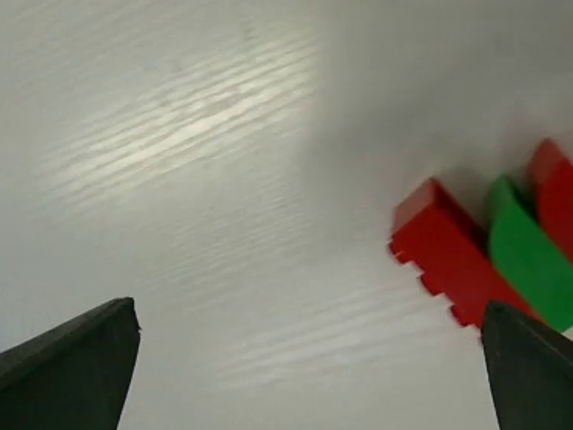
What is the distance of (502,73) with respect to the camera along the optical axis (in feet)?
0.659

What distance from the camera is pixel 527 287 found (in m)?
0.190

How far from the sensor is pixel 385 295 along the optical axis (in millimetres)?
238

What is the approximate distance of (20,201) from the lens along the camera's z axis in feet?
0.856

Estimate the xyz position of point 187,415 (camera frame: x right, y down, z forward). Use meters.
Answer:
(-0.046, 0.093, 0.281)

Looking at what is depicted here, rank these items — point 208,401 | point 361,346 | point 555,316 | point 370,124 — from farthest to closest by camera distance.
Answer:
point 208,401 → point 361,346 → point 370,124 → point 555,316

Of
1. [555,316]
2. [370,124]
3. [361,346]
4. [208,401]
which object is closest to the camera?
[555,316]

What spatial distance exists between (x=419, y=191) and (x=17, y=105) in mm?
160

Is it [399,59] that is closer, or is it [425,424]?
[399,59]

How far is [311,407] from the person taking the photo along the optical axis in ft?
0.867

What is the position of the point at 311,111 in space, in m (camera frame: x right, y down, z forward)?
(0.010, -0.037, 0.220)

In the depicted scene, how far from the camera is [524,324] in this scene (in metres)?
0.119

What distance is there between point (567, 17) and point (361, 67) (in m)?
0.069

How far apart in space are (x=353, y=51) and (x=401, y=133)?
33mm

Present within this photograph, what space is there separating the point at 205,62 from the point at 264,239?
7.1cm

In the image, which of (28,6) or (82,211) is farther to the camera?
(82,211)

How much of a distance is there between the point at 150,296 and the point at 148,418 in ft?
0.216

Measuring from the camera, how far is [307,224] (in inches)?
9.27

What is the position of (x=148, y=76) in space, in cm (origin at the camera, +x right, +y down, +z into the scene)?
(-5.1, -5.1, 23.0)

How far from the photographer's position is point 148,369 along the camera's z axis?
27.7cm

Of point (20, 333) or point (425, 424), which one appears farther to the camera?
point (20, 333)

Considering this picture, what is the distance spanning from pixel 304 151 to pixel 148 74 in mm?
64

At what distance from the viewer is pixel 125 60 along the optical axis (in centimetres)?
23.0
